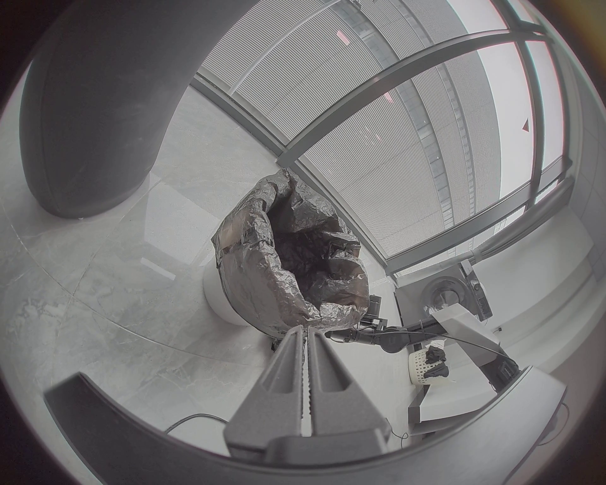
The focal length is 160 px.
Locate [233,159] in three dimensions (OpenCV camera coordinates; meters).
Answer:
(-0.247, -0.289, 0.503)

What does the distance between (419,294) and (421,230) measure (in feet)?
1.958

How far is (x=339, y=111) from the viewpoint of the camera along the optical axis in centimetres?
56.5

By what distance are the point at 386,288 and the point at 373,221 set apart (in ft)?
1.942

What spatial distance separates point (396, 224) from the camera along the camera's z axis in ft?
3.787

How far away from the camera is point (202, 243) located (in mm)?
313

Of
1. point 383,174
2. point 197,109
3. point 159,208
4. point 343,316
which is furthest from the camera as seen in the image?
point 383,174

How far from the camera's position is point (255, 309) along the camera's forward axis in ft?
0.491

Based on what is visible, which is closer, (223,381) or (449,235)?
(223,381)

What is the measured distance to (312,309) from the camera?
0.147 m

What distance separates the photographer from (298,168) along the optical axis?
2.628 feet

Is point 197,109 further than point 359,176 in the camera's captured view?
No

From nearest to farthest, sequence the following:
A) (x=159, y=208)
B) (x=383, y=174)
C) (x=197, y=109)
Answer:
(x=159, y=208)
(x=197, y=109)
(x=383, y=174)

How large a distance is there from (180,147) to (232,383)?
23.00 inches

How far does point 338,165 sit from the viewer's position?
0.845 m

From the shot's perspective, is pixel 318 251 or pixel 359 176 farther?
pixel 359 176

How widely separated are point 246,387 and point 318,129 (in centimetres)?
88.7

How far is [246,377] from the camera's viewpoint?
10.14 inches

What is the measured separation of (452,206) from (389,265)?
777mm

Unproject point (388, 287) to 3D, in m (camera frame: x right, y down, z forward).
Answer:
(0.762, 0.404, 1.350)

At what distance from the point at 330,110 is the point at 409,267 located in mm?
1539

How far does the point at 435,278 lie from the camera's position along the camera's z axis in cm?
121.6

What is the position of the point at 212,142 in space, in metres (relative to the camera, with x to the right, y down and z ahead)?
(-0.311, -0.344, 0.457)
